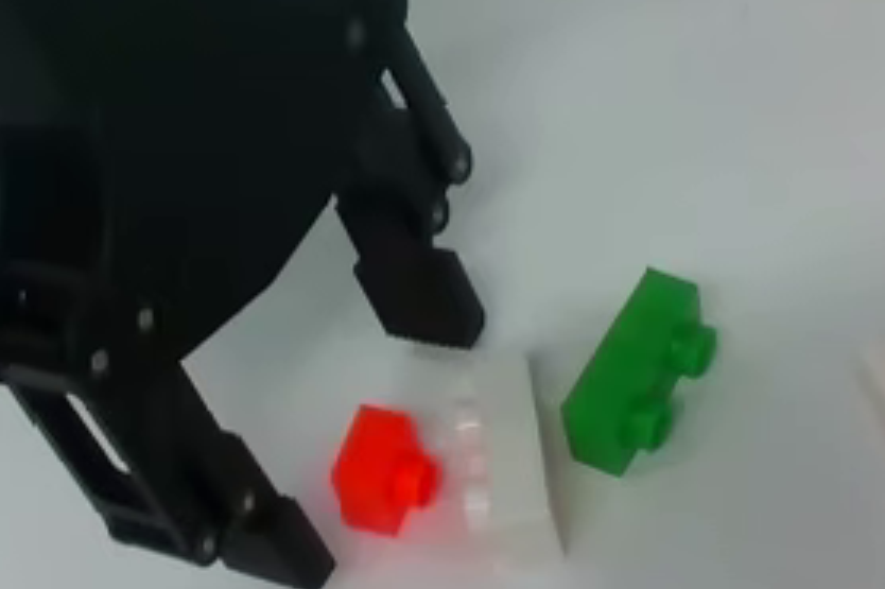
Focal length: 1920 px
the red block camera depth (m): 0.316
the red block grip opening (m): 0.018
